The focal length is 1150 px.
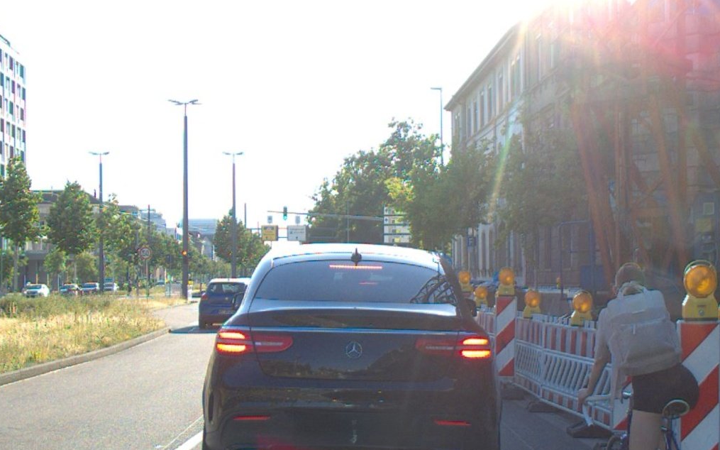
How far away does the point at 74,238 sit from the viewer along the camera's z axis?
50364 millimetres

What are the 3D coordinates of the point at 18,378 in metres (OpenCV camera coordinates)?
(-4.73, 2.03, 15.91)

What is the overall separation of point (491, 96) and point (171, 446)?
2038 inches

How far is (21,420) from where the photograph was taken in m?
11.9

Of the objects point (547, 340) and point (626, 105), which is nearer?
point (547, 340)

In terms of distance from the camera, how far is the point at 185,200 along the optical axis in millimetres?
73755

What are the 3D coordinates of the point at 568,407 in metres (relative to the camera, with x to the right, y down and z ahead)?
(2.30, 1.92, 12.52)

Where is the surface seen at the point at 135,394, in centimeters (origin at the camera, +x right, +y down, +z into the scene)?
(-287, 206, 1457)

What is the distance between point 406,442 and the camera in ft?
22.6

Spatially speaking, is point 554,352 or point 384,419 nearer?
point 384,419

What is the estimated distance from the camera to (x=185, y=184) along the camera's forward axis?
2905 inches

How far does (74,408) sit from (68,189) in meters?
38.8

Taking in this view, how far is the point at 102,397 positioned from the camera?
1420 cm

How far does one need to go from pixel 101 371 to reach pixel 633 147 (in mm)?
8797

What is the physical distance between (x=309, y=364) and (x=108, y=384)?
31.5 ft

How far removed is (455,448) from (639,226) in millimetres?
11484

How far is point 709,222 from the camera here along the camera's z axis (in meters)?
14.9

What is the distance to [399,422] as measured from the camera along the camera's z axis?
6.90 metres

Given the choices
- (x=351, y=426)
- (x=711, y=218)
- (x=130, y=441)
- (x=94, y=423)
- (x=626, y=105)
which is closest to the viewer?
(x=351, y=426)

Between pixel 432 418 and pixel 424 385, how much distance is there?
0.69 ft

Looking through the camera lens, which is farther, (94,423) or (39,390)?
(39,390)

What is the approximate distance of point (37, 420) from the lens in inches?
468

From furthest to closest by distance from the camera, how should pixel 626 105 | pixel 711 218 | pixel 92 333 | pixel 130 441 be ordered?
pixel 92 333, pixel 626 105, pixel 711 218, pixel 130 441
